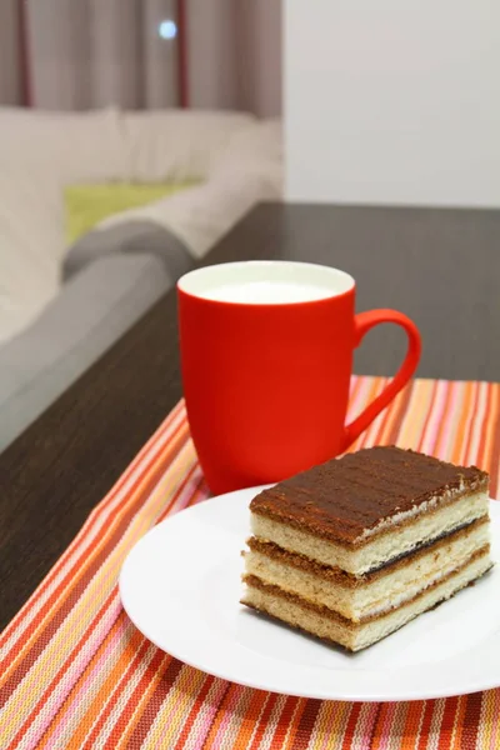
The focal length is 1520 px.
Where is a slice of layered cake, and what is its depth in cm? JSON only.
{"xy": [368, 544], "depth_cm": 63.2}
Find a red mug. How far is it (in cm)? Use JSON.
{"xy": [275, 366], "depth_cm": 74.8}
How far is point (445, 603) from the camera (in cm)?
66.7
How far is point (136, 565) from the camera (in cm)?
67.6
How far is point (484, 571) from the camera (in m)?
0.684
